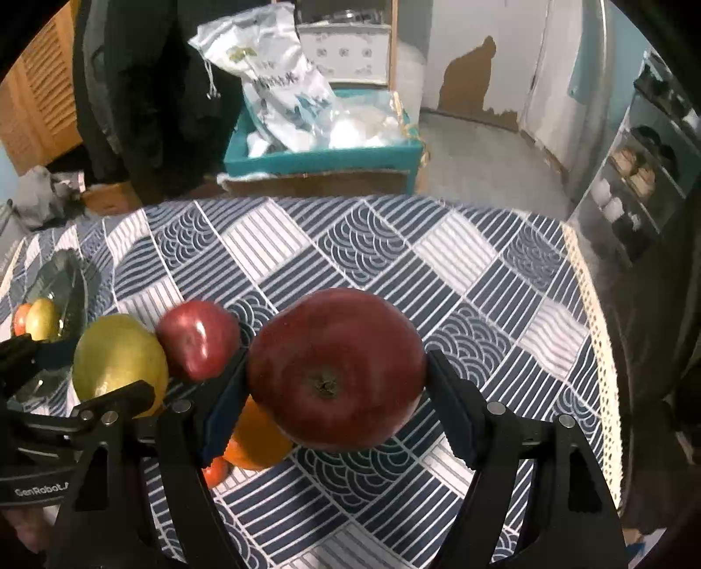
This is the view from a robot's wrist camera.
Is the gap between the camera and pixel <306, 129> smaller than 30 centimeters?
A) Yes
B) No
B
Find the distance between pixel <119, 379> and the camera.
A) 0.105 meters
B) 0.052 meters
A
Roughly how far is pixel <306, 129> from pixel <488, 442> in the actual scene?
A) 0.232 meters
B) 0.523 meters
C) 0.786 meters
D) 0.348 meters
B
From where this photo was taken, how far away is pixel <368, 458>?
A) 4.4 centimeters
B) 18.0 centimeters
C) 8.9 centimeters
B
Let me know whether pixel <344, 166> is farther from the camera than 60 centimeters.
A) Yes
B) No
B
